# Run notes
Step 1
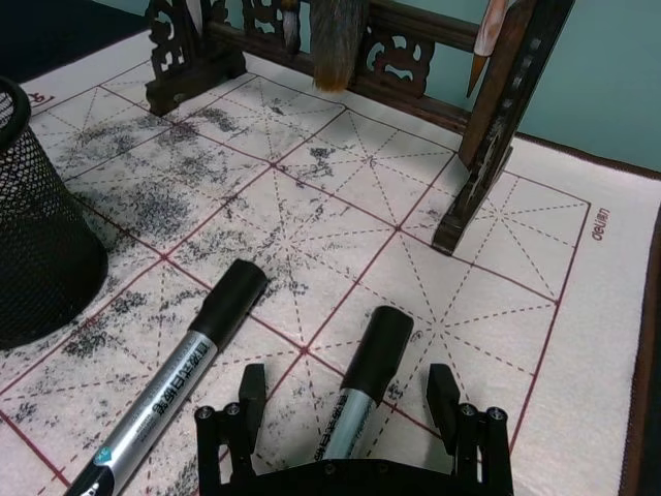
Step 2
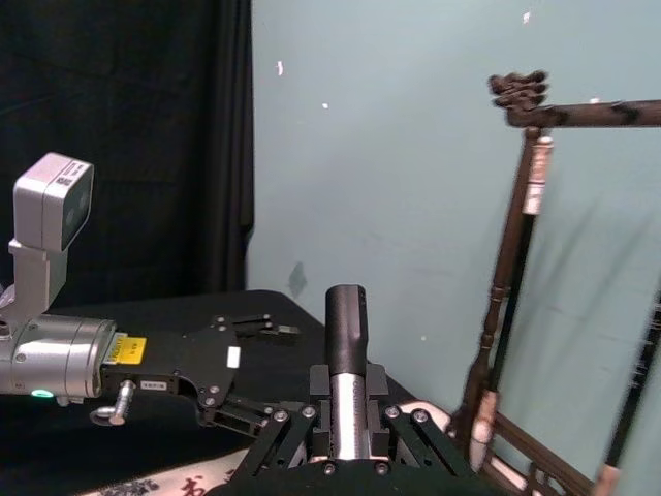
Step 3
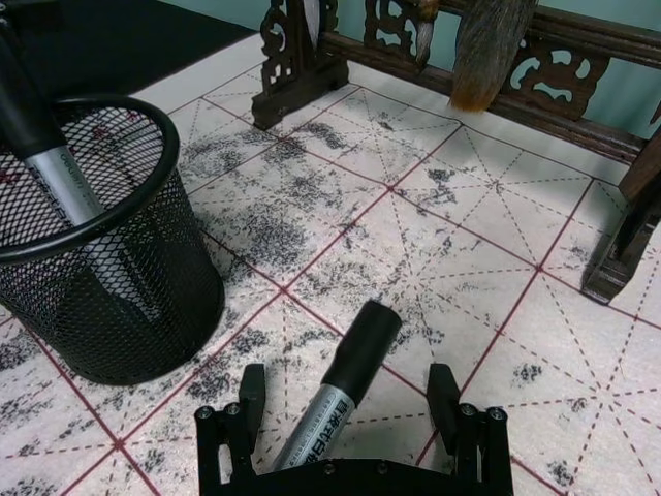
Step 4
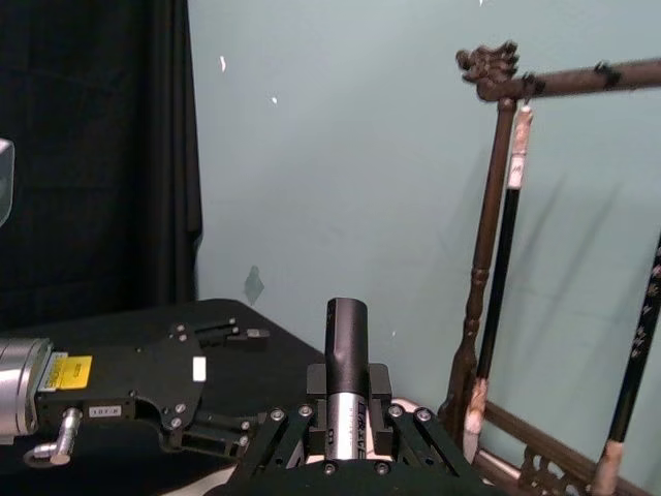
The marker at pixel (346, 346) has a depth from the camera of sixteen centimetres.
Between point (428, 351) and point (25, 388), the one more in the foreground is point (25, 388).
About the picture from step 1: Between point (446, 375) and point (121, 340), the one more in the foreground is point (446, 375).
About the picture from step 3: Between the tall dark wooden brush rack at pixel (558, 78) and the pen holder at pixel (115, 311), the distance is twenty-four centimetres.
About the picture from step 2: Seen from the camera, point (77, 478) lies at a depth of thirty-six centimetres.
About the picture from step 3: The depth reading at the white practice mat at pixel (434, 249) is twenty-four centimetres.
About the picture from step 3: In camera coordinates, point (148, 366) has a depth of eighteen centimetres.
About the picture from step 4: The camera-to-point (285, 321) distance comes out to seventy-two centimetres.
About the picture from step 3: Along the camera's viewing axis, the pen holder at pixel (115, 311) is fifteen centimetres out.
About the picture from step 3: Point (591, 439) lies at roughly seventeen centimetres from the camera.
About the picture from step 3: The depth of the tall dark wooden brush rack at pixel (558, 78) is twenty-one centimetres.
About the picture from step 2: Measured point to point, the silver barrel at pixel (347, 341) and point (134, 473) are thirty-two centimetres apart.
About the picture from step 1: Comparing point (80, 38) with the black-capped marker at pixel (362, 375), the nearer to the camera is the black-capped marker at pixel (362, 375).
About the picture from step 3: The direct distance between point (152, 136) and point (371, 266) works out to thirteen centimetres.
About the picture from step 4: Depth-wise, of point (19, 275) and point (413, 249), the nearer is point (413, 249).
